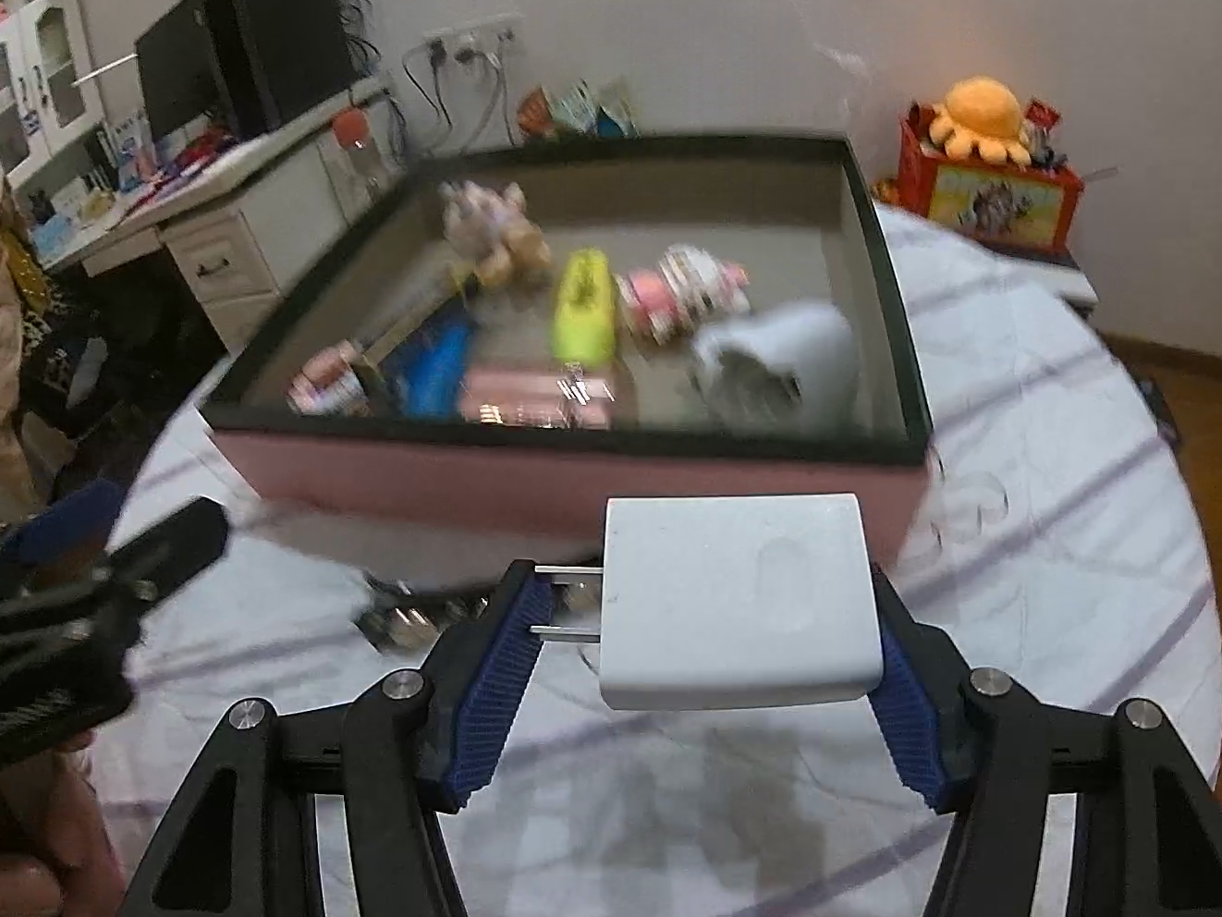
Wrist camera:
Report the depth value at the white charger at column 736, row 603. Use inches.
Approximately 3.8 inches.

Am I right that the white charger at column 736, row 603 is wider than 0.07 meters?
No.

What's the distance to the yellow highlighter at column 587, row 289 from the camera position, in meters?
Approximately 0.268 meters.

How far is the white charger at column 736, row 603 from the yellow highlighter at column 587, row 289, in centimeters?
Approximately 20.7 centimeters.

